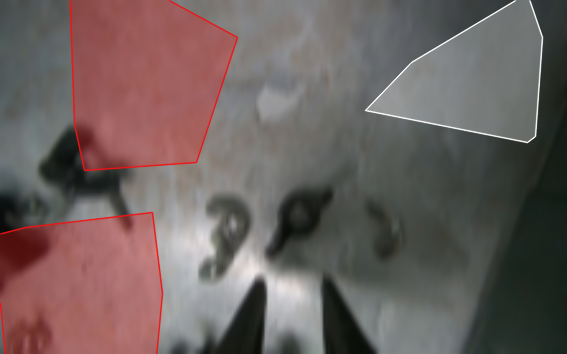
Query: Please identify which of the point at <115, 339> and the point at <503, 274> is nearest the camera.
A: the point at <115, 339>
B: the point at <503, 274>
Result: B
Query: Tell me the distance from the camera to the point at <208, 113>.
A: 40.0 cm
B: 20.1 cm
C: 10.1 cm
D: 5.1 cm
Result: C
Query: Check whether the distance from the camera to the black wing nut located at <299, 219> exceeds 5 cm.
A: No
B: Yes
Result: B
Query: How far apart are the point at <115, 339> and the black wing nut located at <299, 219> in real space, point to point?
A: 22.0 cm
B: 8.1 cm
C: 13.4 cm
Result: C
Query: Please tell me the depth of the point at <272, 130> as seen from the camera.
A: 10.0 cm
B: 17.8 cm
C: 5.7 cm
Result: A
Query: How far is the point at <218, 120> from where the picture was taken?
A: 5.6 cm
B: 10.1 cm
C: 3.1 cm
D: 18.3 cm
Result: B
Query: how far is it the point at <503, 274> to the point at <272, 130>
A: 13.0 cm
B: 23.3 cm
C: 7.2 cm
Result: A
